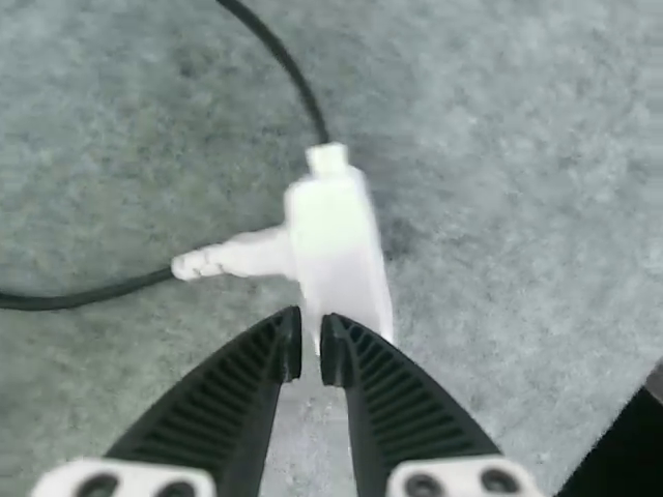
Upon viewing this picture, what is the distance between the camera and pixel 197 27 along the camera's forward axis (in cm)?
11.5

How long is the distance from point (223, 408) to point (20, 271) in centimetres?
7.2

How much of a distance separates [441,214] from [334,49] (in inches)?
2.16

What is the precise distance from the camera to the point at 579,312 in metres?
0.148

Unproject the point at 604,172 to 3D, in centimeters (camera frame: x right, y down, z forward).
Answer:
(8.1, -2.1, 13.9)

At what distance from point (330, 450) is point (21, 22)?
5.52 inches

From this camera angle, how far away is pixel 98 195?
121 millimetres

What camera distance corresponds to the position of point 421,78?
0.414 feet

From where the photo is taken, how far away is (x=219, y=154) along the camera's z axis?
12.2 cm

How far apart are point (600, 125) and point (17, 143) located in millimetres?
157

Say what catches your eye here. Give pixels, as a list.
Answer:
- white plug-like block (334, 250)

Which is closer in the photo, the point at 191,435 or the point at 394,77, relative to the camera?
the point at 191,435

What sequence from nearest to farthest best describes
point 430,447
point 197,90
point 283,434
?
point 430,447
point 197,90
point 283,434

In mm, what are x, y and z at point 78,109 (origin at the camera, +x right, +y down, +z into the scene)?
(-62, -33, 117)

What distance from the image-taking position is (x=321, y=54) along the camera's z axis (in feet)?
0.399

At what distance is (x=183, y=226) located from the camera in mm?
125

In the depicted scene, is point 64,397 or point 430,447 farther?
point 64,397

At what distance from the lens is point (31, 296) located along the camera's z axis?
125mm
